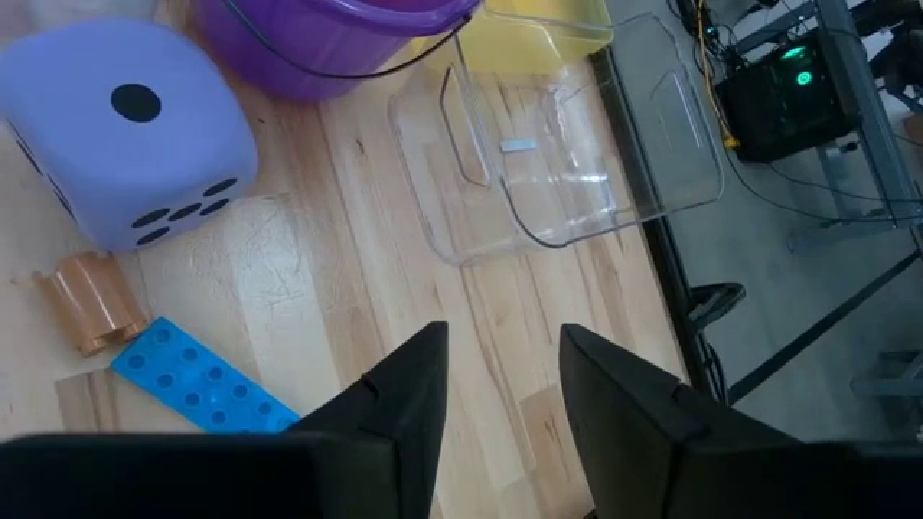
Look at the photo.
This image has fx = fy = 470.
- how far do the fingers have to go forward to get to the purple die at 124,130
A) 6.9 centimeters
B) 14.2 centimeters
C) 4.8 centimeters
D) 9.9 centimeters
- D) 9.9 centimeters
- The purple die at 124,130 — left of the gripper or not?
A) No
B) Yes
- B) Yes
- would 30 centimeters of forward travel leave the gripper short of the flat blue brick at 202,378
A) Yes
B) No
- B) No
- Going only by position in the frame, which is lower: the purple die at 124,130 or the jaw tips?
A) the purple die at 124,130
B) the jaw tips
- B) the jaw tips
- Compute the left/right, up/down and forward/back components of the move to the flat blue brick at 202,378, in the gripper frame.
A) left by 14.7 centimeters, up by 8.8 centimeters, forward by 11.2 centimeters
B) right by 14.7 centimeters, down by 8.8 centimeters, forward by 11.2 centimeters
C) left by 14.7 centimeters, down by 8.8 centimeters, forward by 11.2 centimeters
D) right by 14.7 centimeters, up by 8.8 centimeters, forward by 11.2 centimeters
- C) left by 14.7 centimeters, down by 8.8 centimeters, forward by 11.2 centimeters
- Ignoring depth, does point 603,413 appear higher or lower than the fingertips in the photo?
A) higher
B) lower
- B) lower
